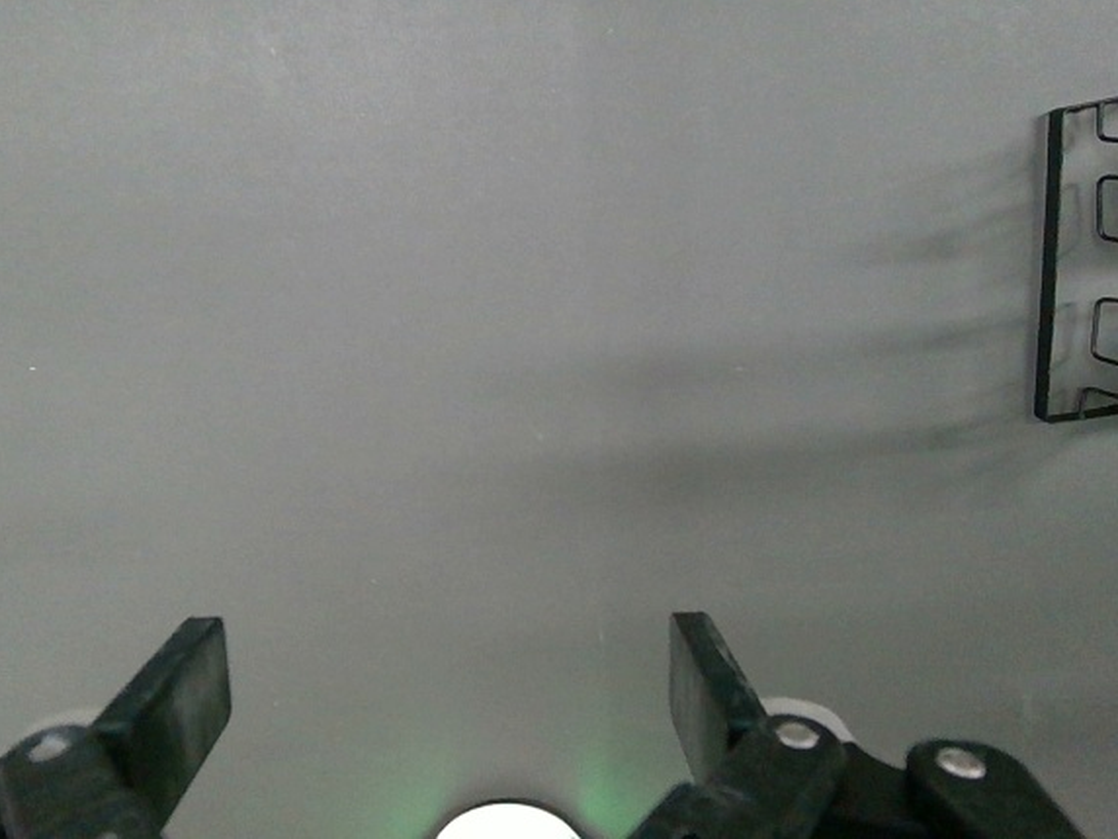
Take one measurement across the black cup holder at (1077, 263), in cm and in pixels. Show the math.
Physical span ≈ 22.6 cm
Opposite edges: (1075, 106), (1075, 419)
Span in the image = 419 − 106 = 313 px
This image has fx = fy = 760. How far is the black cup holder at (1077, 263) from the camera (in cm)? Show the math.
Distance = focal length × physical span ÷ span in the image = 760 × 22.6 ÷ 313 = 54.9 cm
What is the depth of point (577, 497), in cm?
59.1
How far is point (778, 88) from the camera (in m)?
0.512
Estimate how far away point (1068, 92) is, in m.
0.510
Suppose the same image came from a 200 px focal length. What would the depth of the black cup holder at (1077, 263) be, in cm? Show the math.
Distance = focal length × physical span ÷ span in the image = 200 × 22.6 ÷ 313 = 14.4 cm
